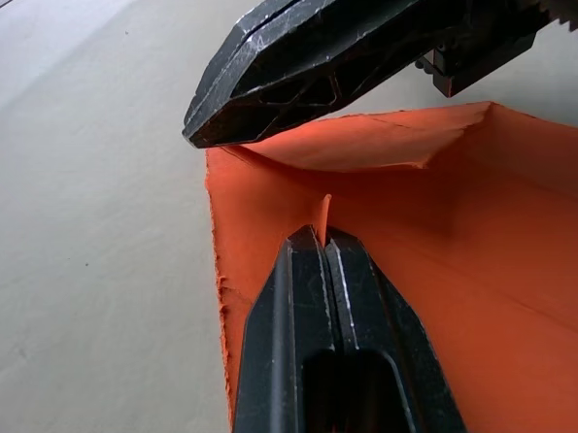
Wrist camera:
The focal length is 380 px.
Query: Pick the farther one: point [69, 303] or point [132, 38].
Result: Point [132, 38].
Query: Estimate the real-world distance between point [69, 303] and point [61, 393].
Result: Approx. 0.9 in.
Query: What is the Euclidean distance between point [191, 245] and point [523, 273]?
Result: Approx. 3.4 in.
